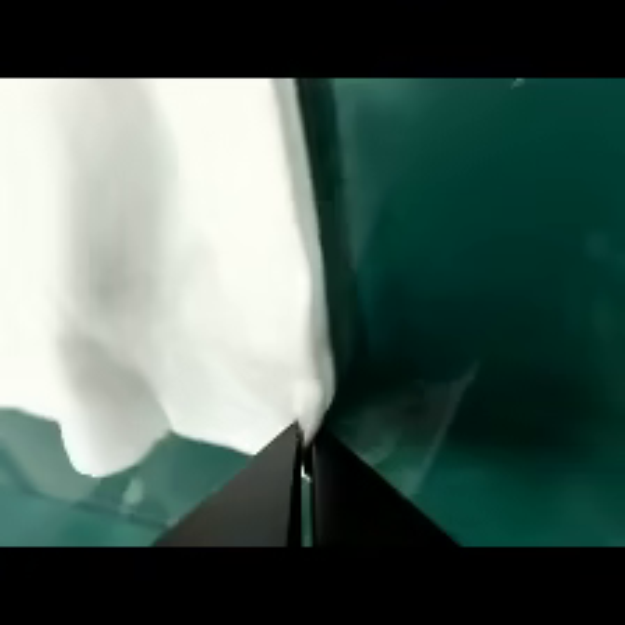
What's the depth of the surface at (227,525) in this frame?
1. 9 in
2. 4 in
-> 2
What's the depth of the surface at (252,503) in this frame?
1. 3 in
2. 5 in
-> 2
What's the depth of the surface at (260,500) in this frame?
1. 5 in
2. 10 in
-> 1
What's the depth of the surface at (319,456) in this frame?
1. 6 in
2. 4 in
-> 1
What's the depth of the surface at (238,503) in this frame?
1. 9 in
2. 5 in
-> 2
What's the depth of the surface at (274,506) in this frame?
1. 5 in
2. 2 in
-> 1
What's the range from the camera to the surface at (255,506)?
1. 1 in
2. 5 in
3. 2 in
4. 9 in
-> 2
